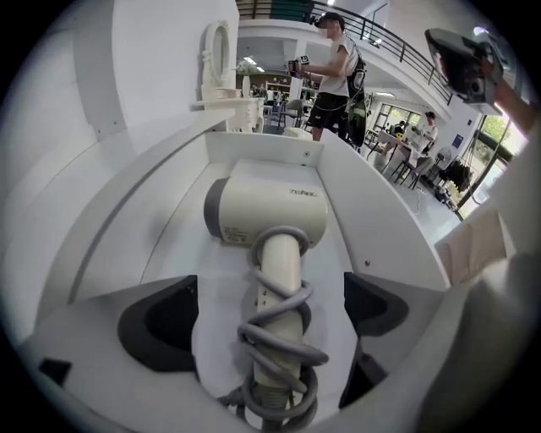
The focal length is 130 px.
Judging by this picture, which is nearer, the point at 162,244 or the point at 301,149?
the point at 162,244

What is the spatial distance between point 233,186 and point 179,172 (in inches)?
6.21

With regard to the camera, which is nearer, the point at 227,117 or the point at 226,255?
the point at 226,255

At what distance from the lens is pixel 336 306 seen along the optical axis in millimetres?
115

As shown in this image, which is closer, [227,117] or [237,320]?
[237,320]

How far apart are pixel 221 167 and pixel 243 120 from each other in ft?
2.787

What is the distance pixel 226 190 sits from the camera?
0.355ft

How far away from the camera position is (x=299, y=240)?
113 mm

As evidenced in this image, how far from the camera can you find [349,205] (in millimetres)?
175

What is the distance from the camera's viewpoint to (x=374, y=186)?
125mm

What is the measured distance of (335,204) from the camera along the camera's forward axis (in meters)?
0.216

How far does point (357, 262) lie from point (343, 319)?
7.2cm

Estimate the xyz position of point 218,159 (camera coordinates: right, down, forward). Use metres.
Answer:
(-0.139, -0.143, 0.299)

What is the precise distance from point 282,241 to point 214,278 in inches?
3.62

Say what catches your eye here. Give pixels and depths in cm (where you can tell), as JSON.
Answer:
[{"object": "hair dryer", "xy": [265, 211], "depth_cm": 10.9}, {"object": "wound cord", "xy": [275, 359]}]

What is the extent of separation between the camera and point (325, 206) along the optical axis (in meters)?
0.117

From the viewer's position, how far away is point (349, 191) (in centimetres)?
17.6

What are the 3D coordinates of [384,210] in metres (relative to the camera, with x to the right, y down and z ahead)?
(0.118, -0.005, 0.109)
